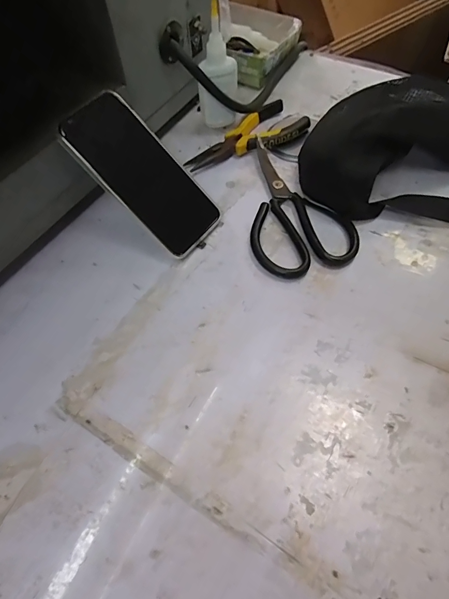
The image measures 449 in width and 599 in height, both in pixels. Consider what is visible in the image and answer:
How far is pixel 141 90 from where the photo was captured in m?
0.402

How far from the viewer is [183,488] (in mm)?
267

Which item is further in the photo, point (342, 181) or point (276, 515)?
point (342, 181)

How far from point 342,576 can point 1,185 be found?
40.2 cm

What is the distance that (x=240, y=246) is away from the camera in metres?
0.377

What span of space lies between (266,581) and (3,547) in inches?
7.06

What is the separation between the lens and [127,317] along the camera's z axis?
34.1cm

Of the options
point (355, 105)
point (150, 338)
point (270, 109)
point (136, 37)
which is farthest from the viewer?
point (270, 109)

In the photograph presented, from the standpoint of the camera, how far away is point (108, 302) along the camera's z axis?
0.350 metres

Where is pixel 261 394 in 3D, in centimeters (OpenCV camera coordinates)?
(3.0, 7.7, 30.1)

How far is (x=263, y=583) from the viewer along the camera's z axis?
0.237 meters

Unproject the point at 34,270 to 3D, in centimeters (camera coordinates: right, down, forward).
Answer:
(-19.1, -2.9, 36.9)

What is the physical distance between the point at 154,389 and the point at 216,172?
0.262 metres

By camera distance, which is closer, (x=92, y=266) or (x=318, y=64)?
(x=92, y=266)

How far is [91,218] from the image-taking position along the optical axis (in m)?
0.407

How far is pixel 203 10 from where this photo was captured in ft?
1.393

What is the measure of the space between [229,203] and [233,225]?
1.34 inches

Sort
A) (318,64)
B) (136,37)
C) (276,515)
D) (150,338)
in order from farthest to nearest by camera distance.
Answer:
(318,64) > (136,37) > (150,338) > (276,515)

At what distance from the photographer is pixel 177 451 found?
0.918 ft

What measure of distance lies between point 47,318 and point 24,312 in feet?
0.083

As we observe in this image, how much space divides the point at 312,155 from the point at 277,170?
61 mm

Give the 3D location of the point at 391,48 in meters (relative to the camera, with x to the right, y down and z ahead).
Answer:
(0.361, -0.542, 0.801)

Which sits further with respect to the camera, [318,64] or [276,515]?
[318,64]
